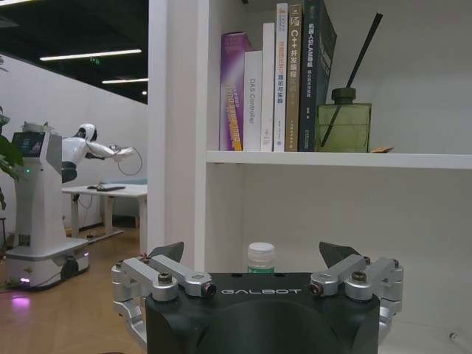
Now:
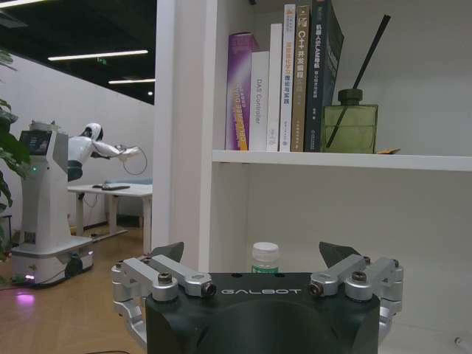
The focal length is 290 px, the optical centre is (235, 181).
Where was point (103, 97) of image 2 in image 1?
[97, 97]
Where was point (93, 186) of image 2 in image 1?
[88, 188]
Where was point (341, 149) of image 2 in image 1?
[335, 148]
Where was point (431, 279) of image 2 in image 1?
[425, 275]
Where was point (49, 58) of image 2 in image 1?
[40, 58]
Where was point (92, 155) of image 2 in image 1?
[86, 156]
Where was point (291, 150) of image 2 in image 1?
[285, 149]
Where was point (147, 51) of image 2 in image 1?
[140, 51]
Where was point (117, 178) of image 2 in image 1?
[112, 179]
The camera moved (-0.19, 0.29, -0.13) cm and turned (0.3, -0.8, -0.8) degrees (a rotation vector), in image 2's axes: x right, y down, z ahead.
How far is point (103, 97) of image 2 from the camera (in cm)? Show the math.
In image 1: (97, 97)
Lens distortion: small
Corrected for the turn = (97, 97) rotated by (-0.3, 0.8, 0.8) degrees = (103, 97)
Disparity in x = 103 − 103 = 0 px, too small to triangulate
Depth ≈ 417.9 cm
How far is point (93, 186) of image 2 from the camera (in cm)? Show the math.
In image 1: (88, 188)
Lens distortion: small
Corrected for the turn = (88, 188) rotated by (-0.3, 0.8, 0.8) degrees = (93, 187)
Disparity in y = 187 − 186 = 1 px, too small to triangulate
Depth ≈ 337.8 cm
